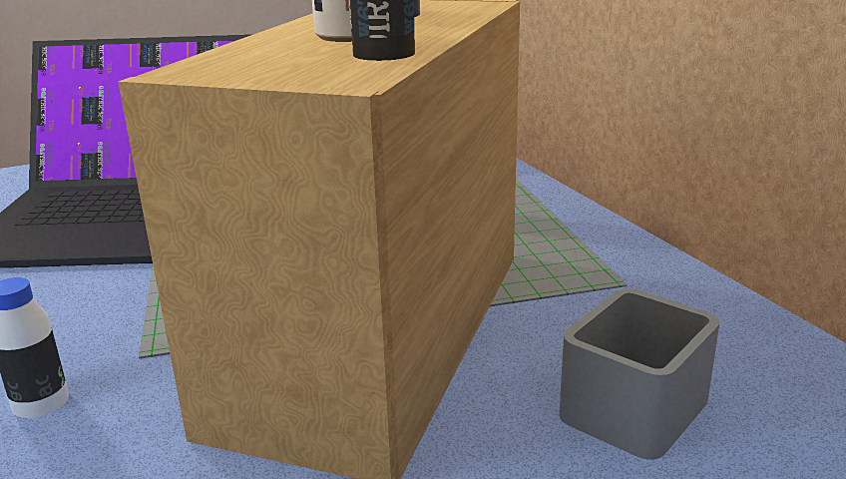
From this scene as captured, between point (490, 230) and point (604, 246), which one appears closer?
point (490, 230)

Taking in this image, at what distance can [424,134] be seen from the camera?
52.0cm

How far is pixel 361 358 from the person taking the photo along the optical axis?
0.510 m

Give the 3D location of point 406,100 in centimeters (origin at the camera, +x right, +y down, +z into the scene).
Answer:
(-1.0, -8.5, 47.9)

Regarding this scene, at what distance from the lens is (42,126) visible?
43.06 inches

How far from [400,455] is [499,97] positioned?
338 mm

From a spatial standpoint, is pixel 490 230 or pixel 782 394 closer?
pixel 782 394

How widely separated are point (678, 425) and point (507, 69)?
352 millimetres

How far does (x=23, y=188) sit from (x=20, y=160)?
2.571 m

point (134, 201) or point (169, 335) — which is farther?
point (134, 201)

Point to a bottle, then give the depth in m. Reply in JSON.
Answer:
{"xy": [28, 353], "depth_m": 0.613}

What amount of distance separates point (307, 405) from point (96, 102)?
0.739 m

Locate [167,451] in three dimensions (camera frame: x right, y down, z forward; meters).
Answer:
(-0.194, 0.161, 0.592)

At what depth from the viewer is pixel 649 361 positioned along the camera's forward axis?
0.657 metres

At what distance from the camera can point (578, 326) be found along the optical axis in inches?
23.60

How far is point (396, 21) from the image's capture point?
0.512 meters

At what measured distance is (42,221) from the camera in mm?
972

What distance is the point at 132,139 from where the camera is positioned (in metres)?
0.497
